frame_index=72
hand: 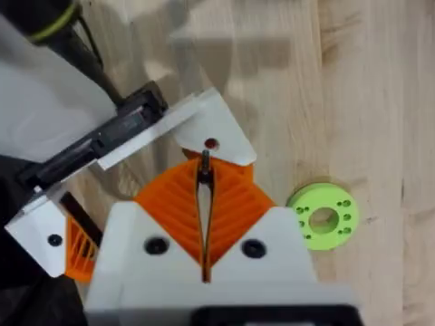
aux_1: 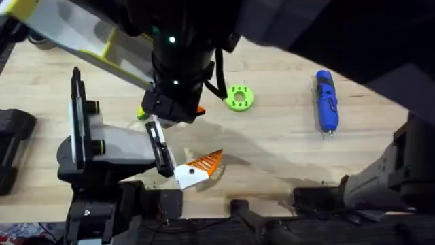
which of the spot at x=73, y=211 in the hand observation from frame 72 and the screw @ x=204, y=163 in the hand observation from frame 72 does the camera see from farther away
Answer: spot at x=73, y=211 in the hand observation from frame 72
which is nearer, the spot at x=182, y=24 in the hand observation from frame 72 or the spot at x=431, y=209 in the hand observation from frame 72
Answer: spot at x=182, y=24 in the hand observation from frame 72
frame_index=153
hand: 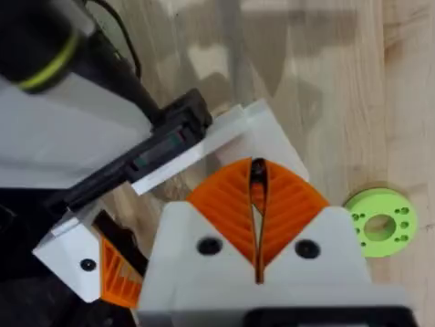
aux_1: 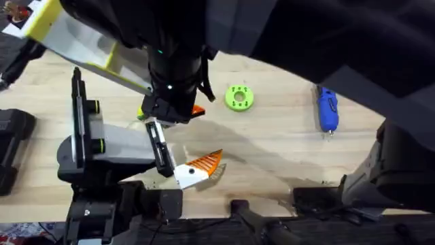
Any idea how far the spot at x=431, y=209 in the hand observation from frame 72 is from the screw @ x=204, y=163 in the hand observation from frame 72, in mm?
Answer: 387
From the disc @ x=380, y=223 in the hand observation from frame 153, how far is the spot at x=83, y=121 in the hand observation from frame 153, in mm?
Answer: 366
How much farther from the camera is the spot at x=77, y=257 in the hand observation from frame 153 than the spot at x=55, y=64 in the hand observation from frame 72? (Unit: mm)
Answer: 85
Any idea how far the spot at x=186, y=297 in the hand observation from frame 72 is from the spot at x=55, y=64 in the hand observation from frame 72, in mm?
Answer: 104
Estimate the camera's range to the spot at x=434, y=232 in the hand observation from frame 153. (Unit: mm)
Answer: 389
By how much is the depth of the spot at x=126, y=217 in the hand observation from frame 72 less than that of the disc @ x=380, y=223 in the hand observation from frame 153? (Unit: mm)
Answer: 240
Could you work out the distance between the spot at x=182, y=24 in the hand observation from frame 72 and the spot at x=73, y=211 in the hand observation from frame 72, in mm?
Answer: 227
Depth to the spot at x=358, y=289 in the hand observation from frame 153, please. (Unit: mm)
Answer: 100
